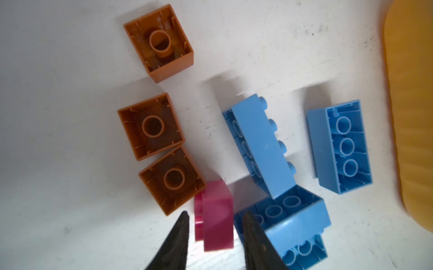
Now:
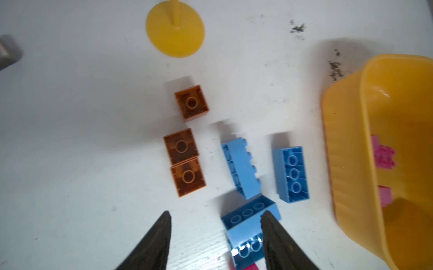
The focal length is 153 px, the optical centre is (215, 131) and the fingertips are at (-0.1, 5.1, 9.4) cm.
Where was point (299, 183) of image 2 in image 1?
[355, 160]
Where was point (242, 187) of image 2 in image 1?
[263, 177]
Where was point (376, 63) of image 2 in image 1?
out of view
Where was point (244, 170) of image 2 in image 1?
[265, 151]
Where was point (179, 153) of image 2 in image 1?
[150, 139]
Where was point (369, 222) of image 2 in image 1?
out of view
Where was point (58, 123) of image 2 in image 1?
out of view
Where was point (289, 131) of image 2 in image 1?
[331, 79]
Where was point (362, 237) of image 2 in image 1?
out of view
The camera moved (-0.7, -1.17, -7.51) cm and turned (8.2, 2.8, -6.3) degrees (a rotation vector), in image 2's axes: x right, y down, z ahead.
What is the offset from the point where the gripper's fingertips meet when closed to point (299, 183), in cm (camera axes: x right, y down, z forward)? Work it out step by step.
In image 1: (355, 160)
Lens distortion: small
With the camera's turn undone = (355, 160) rotated by (-8.2, -2.8, 6.3) degrees = (342, 197)
Disparity in x = 342 − 299 = 43 px
Pixels from centre = 342 − 215 = 127 px
Depth = (focal length × move right − pixels from centre × move ahead) / disparity = (153 × (-0.7) − 127 × (-7.51)) / 43 = (-107.1 − (-953.77)) / 43 = 846.67 / 43 = 19.7 cm
Right of the camera ≈ 10.8 cm
Down from the camera ≈ 6.3 cm
Offset = (right, down, depth) − fingertips = (10.8, 6.3, 19.7) − (-0.1, 5.1, 9.4) = (10.9, 1.2, 10.3) cm
Between the fingers? no
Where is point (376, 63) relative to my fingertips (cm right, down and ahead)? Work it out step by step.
In image 1: out of view, so can't triangulate
Estimated depth ≈ 18.6 cm
Right of the camera ≈ 19.7 cm
Down from the camera ≈ -7.8 cm
Offset = (right, down, depth) − fingertips = (19.7, -7.8, 18.6) − (-0.1, 5.1, 9.4) = (19.8, -12.9, 9.2) cm
Between the fingers? no
